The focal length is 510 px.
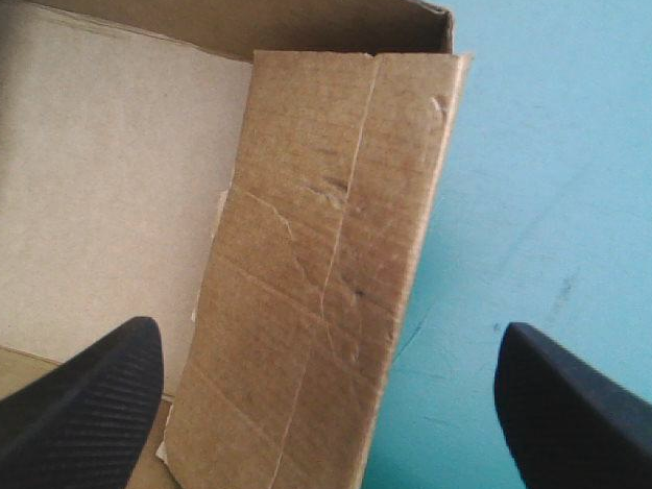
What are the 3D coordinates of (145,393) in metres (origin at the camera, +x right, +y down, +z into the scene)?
(-0.039, 0.032, 0.113)

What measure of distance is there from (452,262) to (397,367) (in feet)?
0.195

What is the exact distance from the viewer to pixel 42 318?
26.1cm

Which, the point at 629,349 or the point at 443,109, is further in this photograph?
the point at 629,349

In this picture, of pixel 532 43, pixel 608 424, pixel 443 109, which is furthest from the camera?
pixel 532 43

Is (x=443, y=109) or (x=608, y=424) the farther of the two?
(x=443, y=109)

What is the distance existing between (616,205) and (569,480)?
191mm

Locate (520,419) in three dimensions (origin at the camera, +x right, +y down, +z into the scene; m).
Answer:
(0.041, 0.037, 0.111)

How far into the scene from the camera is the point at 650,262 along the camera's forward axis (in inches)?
9.74

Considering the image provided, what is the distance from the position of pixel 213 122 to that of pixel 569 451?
0.204m

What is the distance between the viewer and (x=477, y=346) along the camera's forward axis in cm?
25.8

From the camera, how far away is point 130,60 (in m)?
0.245

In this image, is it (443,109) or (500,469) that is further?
(500,469)

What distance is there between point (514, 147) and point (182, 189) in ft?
0.533

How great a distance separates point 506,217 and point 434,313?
5.9 centimetres

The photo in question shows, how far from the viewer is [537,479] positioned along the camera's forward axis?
0.342 ft

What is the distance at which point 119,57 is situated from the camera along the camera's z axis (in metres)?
0.245

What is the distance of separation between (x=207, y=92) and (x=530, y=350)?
19.3 centimetres

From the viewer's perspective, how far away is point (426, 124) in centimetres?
13.2

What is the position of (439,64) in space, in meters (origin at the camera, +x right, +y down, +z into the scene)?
(0.029, -0.046, 0.129)

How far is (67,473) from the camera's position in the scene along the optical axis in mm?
83

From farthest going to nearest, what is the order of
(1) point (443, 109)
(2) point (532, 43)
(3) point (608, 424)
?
(2) point (532, 43)
(1) point (443, 109)
(3) point (608, 424)

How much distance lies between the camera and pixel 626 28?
0.786 ft
